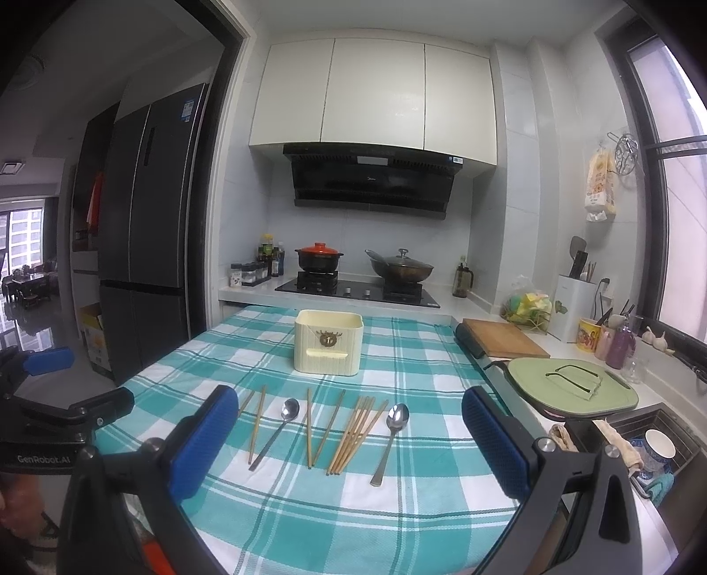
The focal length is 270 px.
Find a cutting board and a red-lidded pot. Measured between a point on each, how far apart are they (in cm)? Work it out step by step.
Cutting board: at (502, 340), depth ≈ 70.8 cm
Red-lidded pot: at (317, 258), depth ≈ 126.4 cm
Offset in the image plane ≈ 68.0 cm
Depth offset = 126.4 - 70.8 = 55.6 cm
Distance = √(offset in the image plane² + depth offset²) = √(68.0² + 55.6²) = 87.8 cm
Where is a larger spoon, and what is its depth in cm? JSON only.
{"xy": [398, 416], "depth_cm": 45.8}
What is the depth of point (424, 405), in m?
0.523
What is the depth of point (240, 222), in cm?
122.2
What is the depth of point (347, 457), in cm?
36.9
